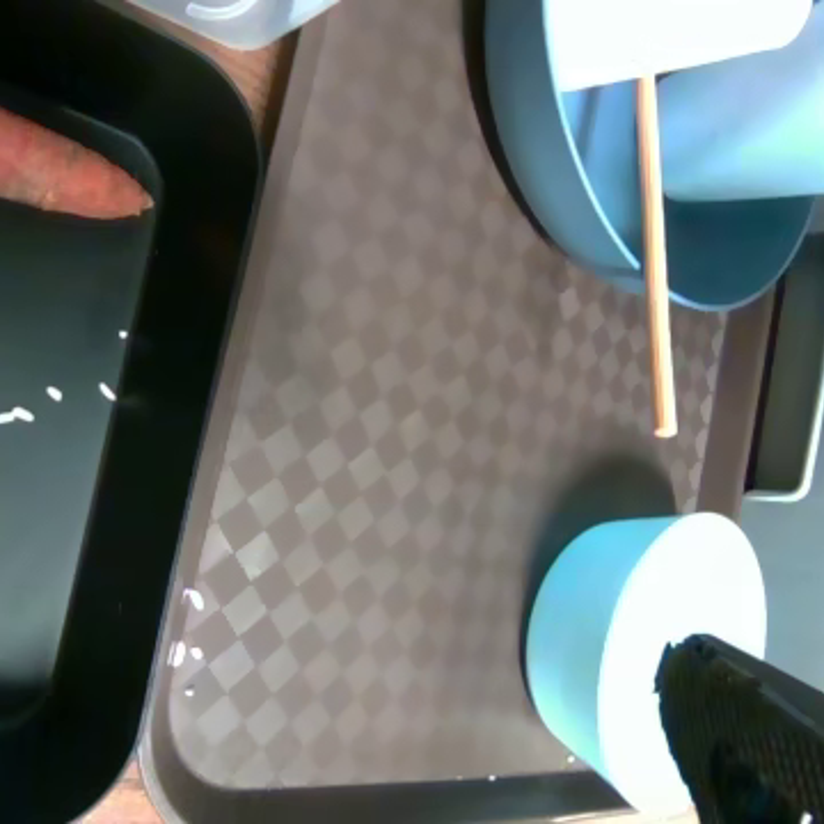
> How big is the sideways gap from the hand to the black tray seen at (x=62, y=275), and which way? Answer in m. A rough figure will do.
left: 0.06m
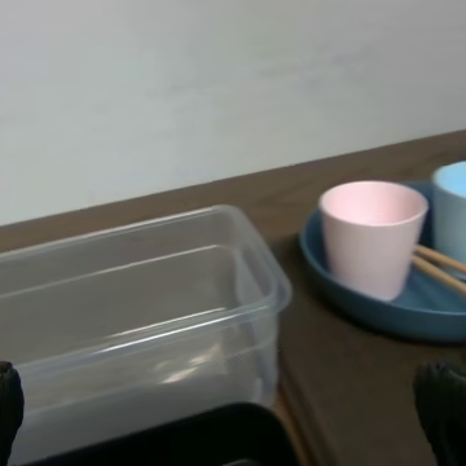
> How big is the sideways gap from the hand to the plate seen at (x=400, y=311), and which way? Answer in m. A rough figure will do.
right: 0.13m
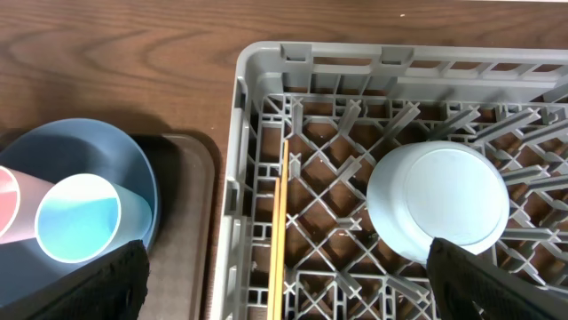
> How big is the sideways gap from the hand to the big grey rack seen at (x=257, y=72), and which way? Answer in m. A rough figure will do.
left: 0.03m
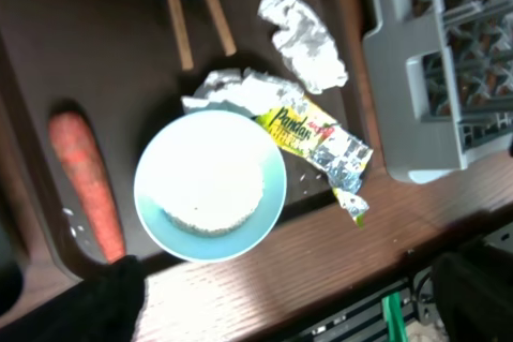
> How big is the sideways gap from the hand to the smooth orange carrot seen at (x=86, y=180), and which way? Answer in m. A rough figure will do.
left: 0.15m
